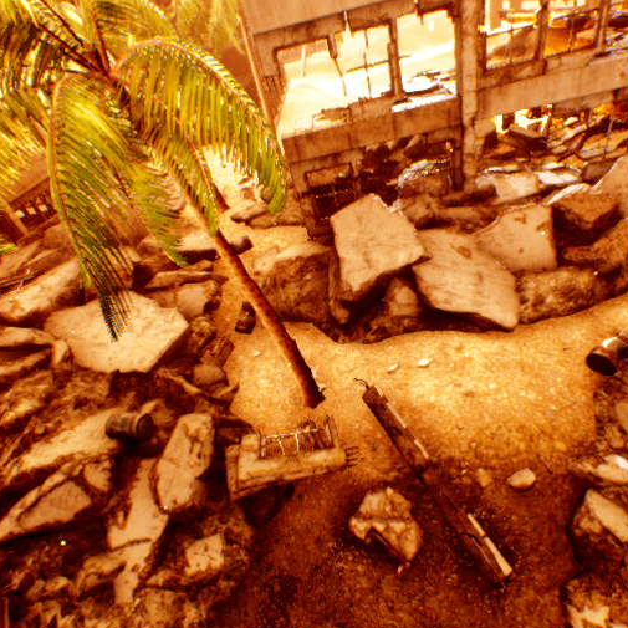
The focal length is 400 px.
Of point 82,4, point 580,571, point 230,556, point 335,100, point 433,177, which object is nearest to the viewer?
point 82,4

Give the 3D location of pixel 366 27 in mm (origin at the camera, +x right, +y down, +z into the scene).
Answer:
(1257, -6759, 9406)

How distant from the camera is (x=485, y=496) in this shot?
6406mm

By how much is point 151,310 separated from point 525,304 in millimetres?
10350

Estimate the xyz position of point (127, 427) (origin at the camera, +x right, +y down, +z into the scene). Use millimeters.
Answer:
(-3915, 2393, 8611)

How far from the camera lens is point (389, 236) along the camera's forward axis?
10306 millimetres

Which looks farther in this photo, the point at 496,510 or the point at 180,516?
the point at 180,516

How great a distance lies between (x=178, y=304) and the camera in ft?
42.4

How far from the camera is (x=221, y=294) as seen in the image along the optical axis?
13.5 metres

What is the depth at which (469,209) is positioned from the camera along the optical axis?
11359mm

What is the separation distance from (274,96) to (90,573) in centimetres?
3957

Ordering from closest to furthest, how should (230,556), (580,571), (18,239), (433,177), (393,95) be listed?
1. (580,571)
2. (230,556)
3. (393,95)
4. (433,177)
5. (18,239)

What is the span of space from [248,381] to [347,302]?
333 centimetres

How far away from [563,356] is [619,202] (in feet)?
15.9

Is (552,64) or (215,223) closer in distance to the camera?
(215,223)

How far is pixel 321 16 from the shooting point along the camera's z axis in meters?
9.17

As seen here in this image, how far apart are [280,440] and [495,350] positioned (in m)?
4.96

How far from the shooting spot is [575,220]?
31.5 ft

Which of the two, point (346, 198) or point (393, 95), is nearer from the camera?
point (393, 95)

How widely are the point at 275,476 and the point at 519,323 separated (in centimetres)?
644

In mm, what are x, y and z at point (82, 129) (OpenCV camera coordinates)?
(-2546, -2037, 4566)

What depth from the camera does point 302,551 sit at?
6893 millimetres

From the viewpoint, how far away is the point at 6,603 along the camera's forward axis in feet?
21.1
